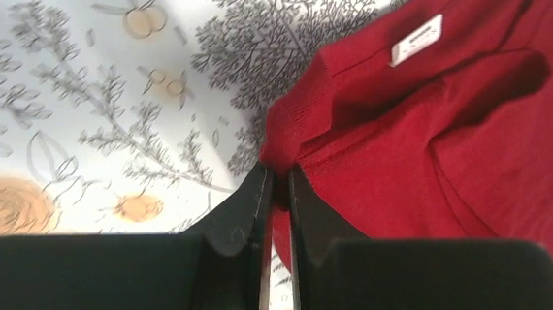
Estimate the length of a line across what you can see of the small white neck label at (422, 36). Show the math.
True size: about 2.7 cm
Endpoints: (391, 60), (441, 23)
Size in the image = sqrt((441 - 391)^2 + (60 - 23)^2) = 62 px
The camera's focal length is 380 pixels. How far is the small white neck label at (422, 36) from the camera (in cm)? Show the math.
Distance from the camera = focal length * true size / size in the image = 380 * 2.7 / 62 = 16.5 cm
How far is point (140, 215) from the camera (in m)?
0.190
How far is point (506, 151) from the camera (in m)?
0.217
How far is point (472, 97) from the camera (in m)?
0.185
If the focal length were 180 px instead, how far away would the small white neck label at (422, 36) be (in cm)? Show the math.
Distance from the camera = focal length * true size / size in the image = 180 * 2.7 / 62 = 7.8 cm
